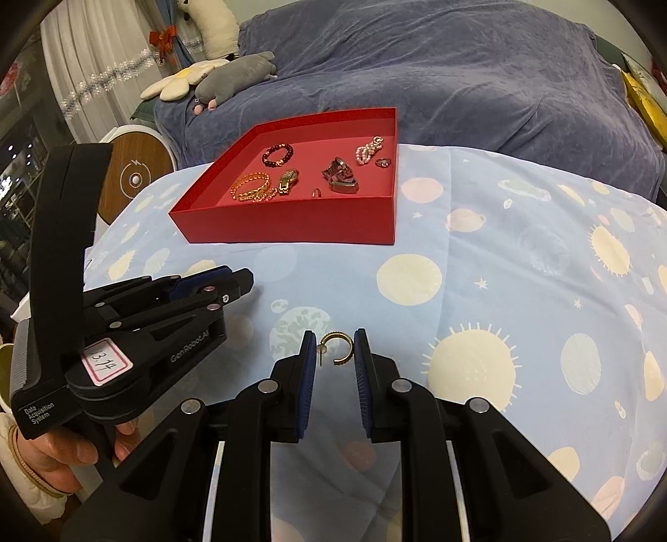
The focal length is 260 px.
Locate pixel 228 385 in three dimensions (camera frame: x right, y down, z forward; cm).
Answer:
(-7.6, 8.3, 16.2)

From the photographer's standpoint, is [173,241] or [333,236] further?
[173,241]

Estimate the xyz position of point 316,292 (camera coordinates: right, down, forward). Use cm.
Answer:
(-1.4, 1.6, 19.9)

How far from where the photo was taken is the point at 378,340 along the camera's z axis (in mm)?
165

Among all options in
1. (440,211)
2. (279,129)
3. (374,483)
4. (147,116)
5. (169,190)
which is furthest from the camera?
(147,116)

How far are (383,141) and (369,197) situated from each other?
0.216 metres

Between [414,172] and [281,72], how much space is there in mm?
1225

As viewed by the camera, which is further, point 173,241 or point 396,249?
point 173,241

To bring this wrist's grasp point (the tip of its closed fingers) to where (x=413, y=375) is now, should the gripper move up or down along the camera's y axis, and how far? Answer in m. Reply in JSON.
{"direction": "down", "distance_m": 0.028}

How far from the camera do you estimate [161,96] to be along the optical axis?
80.2 centimetres

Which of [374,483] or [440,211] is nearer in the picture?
[374,483]

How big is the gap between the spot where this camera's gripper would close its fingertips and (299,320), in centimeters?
6.3

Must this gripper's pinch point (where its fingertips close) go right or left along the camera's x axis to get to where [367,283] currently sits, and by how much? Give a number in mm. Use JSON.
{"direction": "right", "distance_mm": 24}

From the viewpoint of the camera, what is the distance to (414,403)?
2.63 inches

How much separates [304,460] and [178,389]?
11.7 cm

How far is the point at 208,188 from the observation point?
0.298 meters

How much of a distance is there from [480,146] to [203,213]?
0.734 metres

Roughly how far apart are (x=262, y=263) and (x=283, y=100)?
2.567 ft

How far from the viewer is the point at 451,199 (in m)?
0.236

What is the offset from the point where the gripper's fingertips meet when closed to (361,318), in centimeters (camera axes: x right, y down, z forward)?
(1.8, -0.3, 4.8)

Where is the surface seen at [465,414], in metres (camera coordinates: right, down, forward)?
(0.040, 0.043, 0.061)

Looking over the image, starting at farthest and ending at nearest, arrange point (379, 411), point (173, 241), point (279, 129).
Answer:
point (279, 129)
point (173, 241)
point (379, 411)

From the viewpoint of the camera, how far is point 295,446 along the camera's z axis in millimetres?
129

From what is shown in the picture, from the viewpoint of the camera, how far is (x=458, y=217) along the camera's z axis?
0.219m

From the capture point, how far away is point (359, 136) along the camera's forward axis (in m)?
0.361

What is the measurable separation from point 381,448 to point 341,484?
0.033 meters

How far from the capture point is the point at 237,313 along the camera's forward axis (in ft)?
0.657
